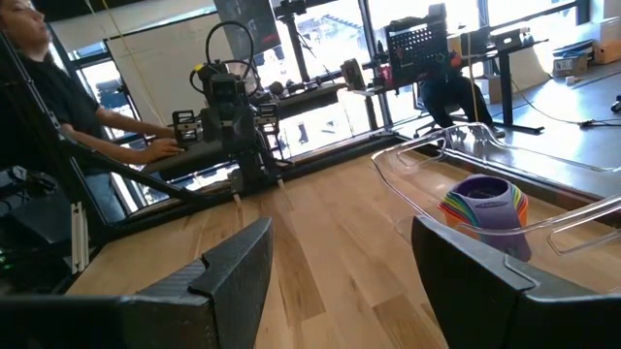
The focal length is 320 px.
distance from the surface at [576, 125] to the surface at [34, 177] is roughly 3.413 m
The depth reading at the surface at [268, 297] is 0.386 m.
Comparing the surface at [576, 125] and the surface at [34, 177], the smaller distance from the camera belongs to the surface at [34, 177].
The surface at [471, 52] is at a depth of 2.518 m.
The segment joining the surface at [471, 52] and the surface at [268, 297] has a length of 2.745 m.
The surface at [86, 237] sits 0.655 m from the camera.
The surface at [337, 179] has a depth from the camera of 0.688 m.
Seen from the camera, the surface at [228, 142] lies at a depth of 0.688 m.
